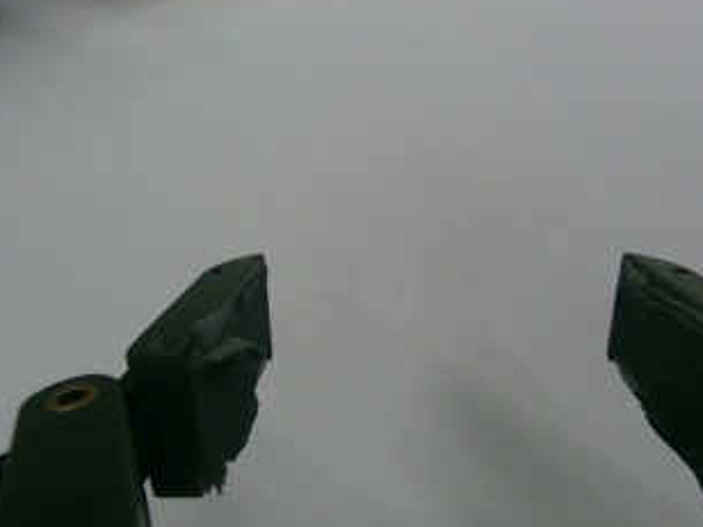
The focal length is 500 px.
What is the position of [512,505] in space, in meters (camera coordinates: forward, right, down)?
(0.128, 0.043, 0.064)

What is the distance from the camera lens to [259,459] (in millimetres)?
146

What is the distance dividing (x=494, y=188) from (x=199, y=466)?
0.147 meters

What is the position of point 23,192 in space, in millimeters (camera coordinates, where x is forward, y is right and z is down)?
(227, -141, -31)

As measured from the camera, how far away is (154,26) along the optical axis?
0.290 m

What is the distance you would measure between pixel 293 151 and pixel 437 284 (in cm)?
8.9

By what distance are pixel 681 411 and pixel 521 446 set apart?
68 mm

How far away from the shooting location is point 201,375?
0.072m

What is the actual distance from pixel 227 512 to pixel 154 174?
14.2 centimetres

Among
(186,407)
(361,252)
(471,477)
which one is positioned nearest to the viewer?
(186,407)

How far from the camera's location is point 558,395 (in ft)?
0.460

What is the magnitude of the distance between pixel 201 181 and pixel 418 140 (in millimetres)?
92

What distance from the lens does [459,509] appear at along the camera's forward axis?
0.129 m

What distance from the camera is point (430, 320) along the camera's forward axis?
0.526 ft

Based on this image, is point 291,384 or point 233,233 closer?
point 291,384

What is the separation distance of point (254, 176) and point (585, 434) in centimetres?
15.4

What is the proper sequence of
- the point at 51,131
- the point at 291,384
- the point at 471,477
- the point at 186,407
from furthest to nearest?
the point at 51,131 > the point at 291,384 > the point at 471,477 > the point at 186,407

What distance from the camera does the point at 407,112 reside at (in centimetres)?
21.6

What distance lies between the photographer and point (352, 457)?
0.142m

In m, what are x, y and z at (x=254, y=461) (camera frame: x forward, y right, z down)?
(0.146, -0.028, 0.057)

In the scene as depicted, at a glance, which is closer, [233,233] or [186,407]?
[186,407]

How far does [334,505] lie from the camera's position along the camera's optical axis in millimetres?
136

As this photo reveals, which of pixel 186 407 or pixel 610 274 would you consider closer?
pixel 186 407
